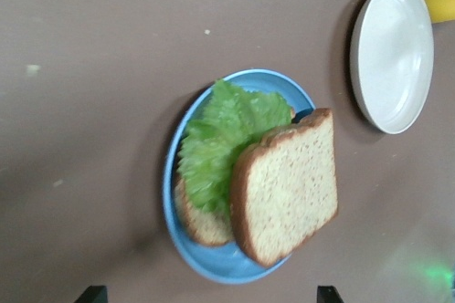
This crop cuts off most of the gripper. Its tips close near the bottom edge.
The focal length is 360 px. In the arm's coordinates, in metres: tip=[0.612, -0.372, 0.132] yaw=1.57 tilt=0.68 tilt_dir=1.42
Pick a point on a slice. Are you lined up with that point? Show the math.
Slice: pixel (284, 200)
Where the gripper would land if lowered vertically: (108, 216)
Offset right in the picture ~ 0.131 m
Offset up in the picture ~ -0.001 m
Picture right, in the arm's axes = (cos(yaw), sin(yaw)) = (cos(1.57), sin(1.57)) = (0.001, 1.000)
Picture up, in the arm's axes = (-sin(yaw), cos(yaw)) = (-1.000, 0.001)
Move = offset right * picture right + offset up * picture up = 0.131 * (0.001, 1.000) + (-0.001) * (-1.000, 0.001) = (0.001, 0.131) m
New position = tip + move = (0.612, -0.372) + (0.001, 0.131) = (0.613, -0.241) m
Distance to move = sqrt(0.001**2 + 0.131**2) = 0.131 m
Lined up (within 0.02 m)? 0.131 >= 0.02, so no
